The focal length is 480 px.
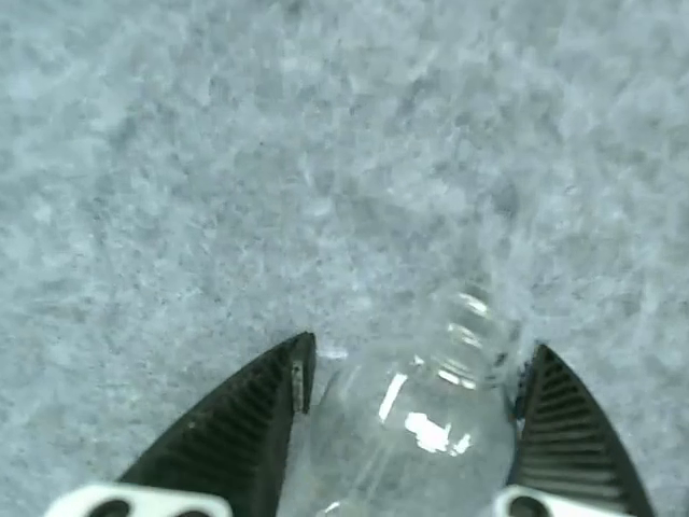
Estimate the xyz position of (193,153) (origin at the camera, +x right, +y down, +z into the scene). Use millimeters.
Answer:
(-36, -23, 106)

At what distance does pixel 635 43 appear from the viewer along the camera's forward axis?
98mm

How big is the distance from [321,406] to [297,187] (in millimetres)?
53

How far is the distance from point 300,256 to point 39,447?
9.0 cm

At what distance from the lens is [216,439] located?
3.47 inches

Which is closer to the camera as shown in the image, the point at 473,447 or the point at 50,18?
the point at 50,18

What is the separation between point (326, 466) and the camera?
4.77 inches

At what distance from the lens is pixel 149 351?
0.121m

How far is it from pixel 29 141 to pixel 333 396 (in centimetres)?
8.9

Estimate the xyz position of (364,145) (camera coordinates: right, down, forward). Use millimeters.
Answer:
(2, -24, 105)

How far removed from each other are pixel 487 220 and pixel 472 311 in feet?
0.073

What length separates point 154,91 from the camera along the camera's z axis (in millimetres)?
102

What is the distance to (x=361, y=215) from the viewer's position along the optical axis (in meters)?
0.110

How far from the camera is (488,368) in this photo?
4.48 inches

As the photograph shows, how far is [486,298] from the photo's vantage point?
116mm

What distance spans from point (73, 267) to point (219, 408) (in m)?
0.051

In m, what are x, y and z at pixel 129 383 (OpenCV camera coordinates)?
(-0.058, 0.032, 0.124)

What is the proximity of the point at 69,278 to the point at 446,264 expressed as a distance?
0.291ft

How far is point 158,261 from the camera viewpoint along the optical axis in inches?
4.46
